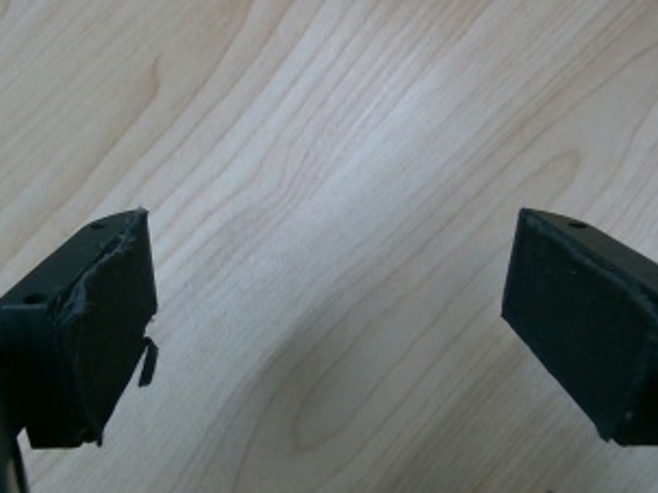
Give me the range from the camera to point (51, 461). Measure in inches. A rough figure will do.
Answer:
5 inches
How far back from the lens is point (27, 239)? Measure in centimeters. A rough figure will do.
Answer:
15 centimeters
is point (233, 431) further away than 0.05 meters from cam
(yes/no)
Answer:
yes
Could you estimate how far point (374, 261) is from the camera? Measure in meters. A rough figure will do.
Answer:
0.13 meters
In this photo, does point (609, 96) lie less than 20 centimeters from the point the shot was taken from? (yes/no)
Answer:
yes
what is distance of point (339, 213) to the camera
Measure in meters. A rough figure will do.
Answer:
0.14 meters
